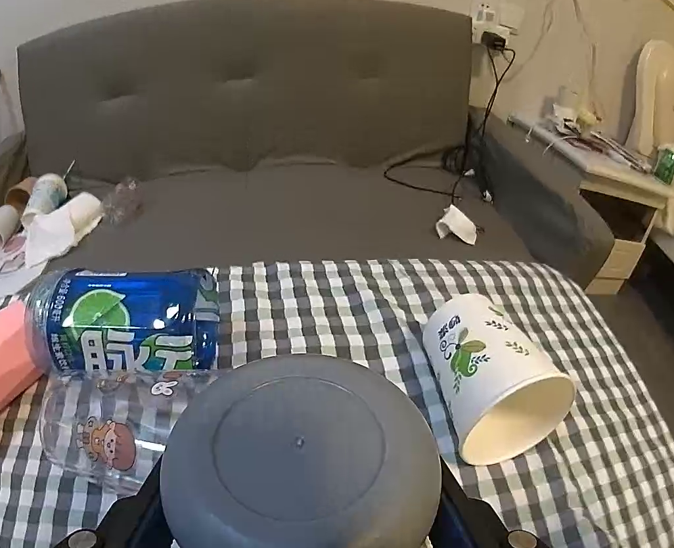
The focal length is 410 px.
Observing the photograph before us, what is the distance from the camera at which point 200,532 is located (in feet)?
0.199

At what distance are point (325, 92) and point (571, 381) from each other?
2.891 feet

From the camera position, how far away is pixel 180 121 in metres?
0.859

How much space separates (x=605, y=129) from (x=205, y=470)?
1.619 metres

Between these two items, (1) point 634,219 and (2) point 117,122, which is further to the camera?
(1) point 634,219

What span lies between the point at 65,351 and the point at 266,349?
12.0cm

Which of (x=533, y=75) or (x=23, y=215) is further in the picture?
(x=533, y=75)

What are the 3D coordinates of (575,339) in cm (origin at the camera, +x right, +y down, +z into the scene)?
(19.3, 4.3, 28.3)

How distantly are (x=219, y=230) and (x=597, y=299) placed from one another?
1180 millimetres

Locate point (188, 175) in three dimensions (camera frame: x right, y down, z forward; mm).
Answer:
(-340, -245, 895)

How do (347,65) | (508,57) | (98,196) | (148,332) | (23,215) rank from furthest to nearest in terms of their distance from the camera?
1. (508,57)
2. (347,65)
3. (98,196)
4. (23,215)
5. (148,332)

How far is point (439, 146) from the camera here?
39.35 inches

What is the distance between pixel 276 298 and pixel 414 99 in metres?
0.830

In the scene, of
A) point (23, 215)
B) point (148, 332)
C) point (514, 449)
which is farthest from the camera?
point (23, 215)

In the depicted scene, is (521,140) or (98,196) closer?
(98,196)

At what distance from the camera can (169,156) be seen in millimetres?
889

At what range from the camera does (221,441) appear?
0.073 meters

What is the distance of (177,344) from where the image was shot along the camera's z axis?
0.593ft

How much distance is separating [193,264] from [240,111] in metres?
0.443

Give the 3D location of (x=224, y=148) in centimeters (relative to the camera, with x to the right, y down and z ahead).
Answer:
(-25.6, -30.8, 91.0)

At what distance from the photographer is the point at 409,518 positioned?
0.218 feet

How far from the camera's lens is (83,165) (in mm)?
842

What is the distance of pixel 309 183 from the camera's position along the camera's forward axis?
877mm
